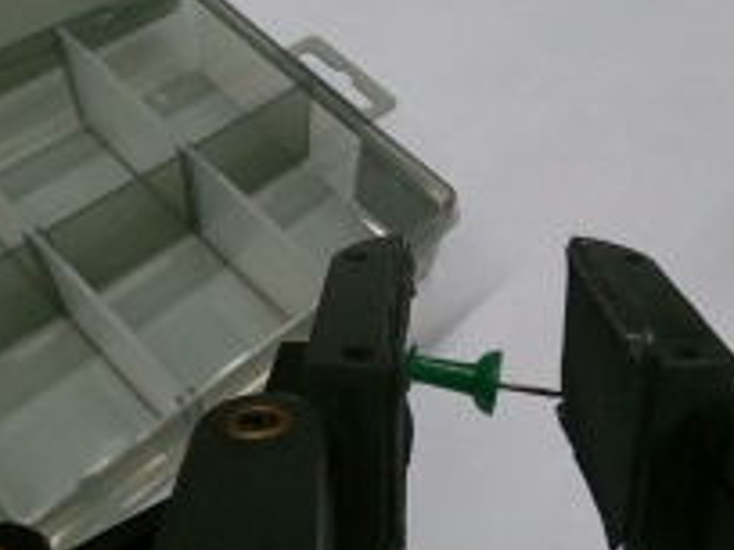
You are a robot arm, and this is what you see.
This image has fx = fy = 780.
Let me know the depth of the point at x=289, y=526.
About 6.1 cm.
depth of the point at x=206, y=206
About 24.2 cm.
Which one is closer up, the point at x=545, y=106 or the point at x=329, y=213?
The point at x=329, y=213.
What depth would a depth sensor at the camera report for the point at x=304, y=116?
About 26.0 cm.
What distance separates the point at x=692, y=242 from the camera?
About 28.3 cm.
Taking 10 cm as the threshold, is the point at x=483, y=62 beyond it from the camera? Return a boolean.
True
